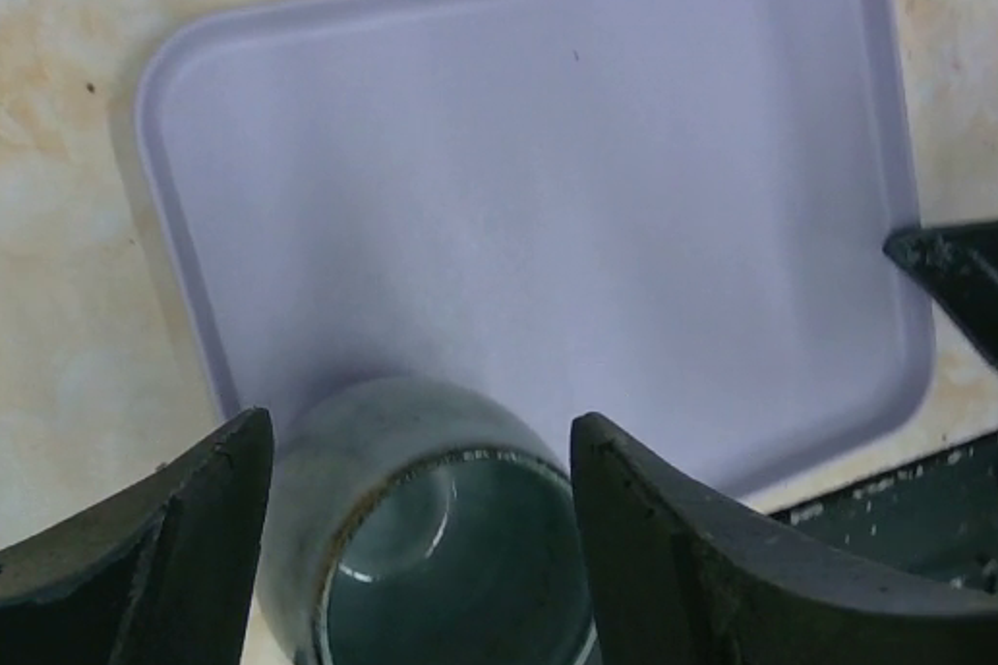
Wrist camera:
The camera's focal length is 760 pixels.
**Is the fingertip distance to the grey-green mug at (422, 594) shorter than 10 inches? Write 1 for yes and 0 for no.**
1

